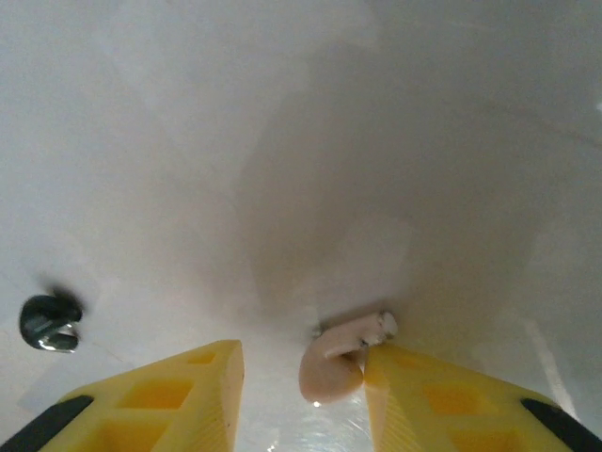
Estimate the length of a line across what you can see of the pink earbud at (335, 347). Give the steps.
True size ~ 1.3 cm
Opposite edges: (318, 336), (363, 366)
Size in pixels = sqrt((363 - 318)**2 + (366 - 336)**2) = 54 px
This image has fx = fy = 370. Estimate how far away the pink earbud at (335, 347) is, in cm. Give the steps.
Depth = focal length * true size / size in pixels = 370 * 1.3 / 54 = 8.9 cm
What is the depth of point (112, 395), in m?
0.064
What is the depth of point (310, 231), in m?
0.074
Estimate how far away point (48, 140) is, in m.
0.080
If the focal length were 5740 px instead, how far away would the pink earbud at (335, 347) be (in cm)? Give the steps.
Depth = focal length * true size / size in pixels = 5740 * 1.3 / 54 = 138.2 cm
